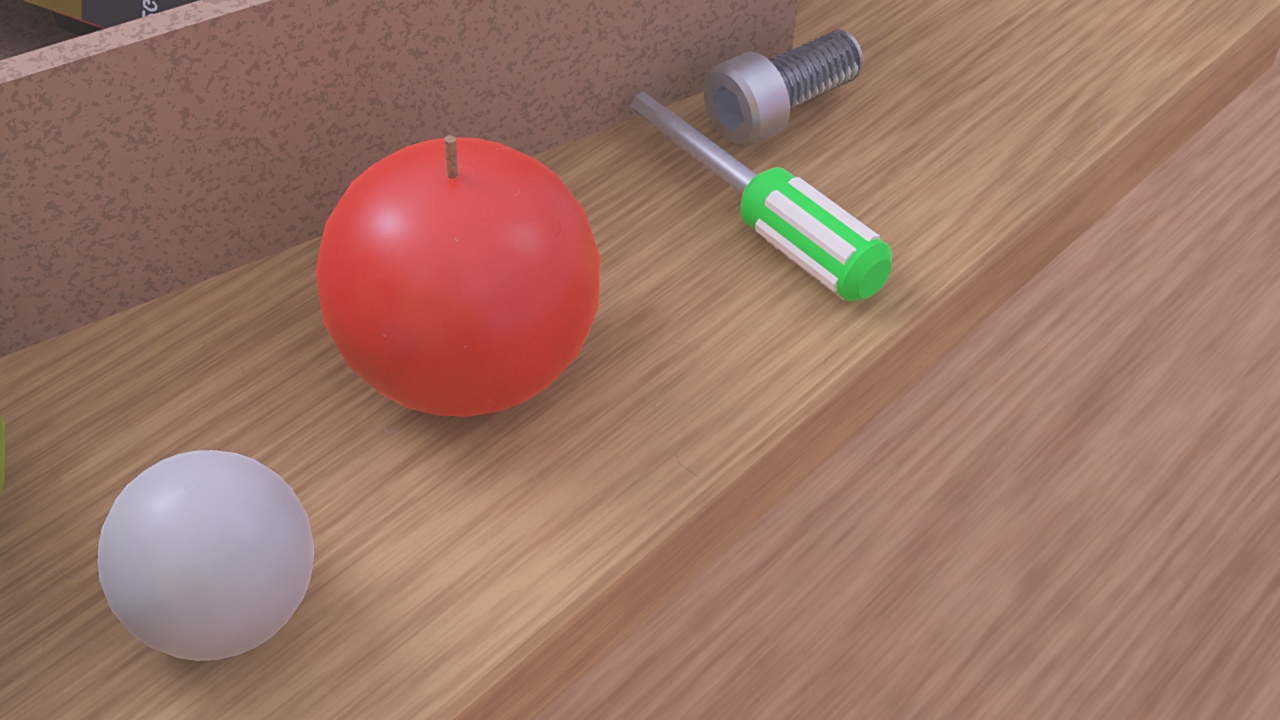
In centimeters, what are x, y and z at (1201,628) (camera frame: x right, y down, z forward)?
(39.2, 18.8, 111.3)

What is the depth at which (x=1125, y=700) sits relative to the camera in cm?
107.0

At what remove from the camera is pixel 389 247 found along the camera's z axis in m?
0.345

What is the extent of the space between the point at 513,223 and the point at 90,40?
107 mm

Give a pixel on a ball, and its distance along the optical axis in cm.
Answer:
[205, 555], 30.7 cm

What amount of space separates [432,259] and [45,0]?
0.173 meters

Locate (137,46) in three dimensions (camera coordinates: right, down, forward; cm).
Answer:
(-11.4, -7.1, 36.3)

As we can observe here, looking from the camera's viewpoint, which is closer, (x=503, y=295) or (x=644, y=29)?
(x=503, y=295)

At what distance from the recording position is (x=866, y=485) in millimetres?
1197

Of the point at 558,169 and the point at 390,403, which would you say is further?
the point at 558,169

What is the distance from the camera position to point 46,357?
39.5 centimetres

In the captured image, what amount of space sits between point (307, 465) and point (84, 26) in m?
0.191

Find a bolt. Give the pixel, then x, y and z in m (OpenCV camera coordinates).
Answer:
(776, 85), at (0.038, -0.077, 0.448)

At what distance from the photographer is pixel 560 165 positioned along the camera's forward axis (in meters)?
0.454

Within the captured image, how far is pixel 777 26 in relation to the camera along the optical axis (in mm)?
482

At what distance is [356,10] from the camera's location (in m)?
0.391

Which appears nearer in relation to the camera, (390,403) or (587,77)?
(390,403)

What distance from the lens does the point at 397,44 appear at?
404 mm
